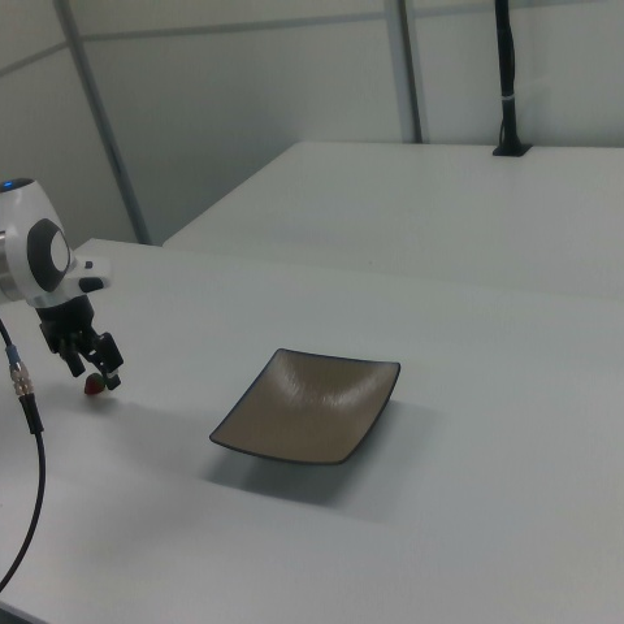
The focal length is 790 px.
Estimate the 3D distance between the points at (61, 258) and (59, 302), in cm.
10.3
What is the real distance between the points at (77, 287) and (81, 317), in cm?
5.7
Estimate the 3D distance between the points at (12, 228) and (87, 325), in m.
0.22
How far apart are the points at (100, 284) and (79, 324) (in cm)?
7.8
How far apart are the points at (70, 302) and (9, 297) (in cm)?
14.4
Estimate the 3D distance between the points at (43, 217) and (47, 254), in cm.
8.1
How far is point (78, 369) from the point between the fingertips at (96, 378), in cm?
4.3
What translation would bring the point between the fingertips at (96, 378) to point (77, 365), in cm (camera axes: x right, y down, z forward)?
-3.7, -2.0, 1.5
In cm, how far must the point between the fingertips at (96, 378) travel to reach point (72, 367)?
4.7
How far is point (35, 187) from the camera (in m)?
1.08
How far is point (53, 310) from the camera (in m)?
1.16
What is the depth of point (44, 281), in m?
1.03
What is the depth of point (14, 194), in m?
1.05
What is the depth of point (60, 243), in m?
1.07
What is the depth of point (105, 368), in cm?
120.5
